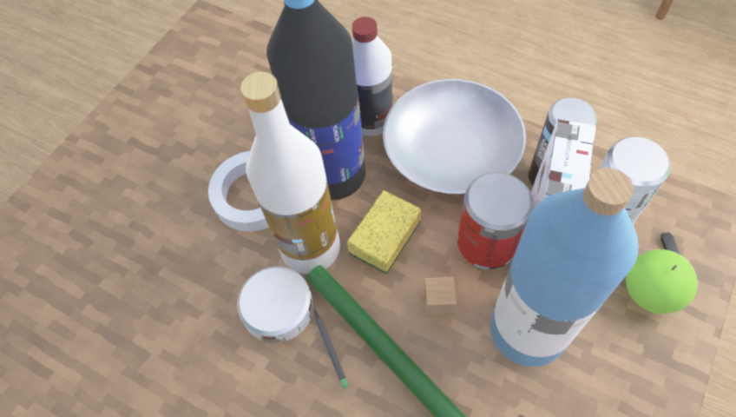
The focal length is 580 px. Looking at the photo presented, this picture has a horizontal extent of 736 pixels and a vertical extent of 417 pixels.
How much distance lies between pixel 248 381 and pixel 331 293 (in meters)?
0.136

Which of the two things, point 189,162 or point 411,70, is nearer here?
point 189,162

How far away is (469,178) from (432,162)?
55 millimetres

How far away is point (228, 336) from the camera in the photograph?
689 millimetres

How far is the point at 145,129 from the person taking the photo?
852 millimetres

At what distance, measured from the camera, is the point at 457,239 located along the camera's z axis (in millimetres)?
722

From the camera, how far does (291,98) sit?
0.606 m

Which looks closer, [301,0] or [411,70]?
[301,0]

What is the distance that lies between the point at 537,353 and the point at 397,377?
152 millimetres

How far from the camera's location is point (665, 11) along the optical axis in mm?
1776

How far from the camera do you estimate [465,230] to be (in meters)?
0.668

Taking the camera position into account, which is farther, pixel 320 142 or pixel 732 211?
pixel 732 211

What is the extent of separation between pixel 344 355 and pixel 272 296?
10.6cm

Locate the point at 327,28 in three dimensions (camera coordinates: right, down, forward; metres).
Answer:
(-0.039, -0.172, 0.558)

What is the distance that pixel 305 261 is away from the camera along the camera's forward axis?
2.272 ft

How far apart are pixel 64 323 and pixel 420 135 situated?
51.4 cm

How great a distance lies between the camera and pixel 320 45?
21.99 inches

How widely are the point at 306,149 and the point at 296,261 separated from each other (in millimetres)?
185

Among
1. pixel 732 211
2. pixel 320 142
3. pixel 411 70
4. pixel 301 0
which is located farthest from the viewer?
pixel 411 70

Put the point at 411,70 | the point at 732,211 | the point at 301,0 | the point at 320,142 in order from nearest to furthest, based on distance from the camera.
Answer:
the point at 301,0 < the point at 320,142 < the point at 732,211 < the point at 411,70

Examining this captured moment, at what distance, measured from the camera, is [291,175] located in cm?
55.1

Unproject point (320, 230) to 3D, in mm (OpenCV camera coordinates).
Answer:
(-52, 24, 646)

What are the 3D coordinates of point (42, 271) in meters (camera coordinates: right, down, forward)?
(-0.414, 0.080, 0.746)
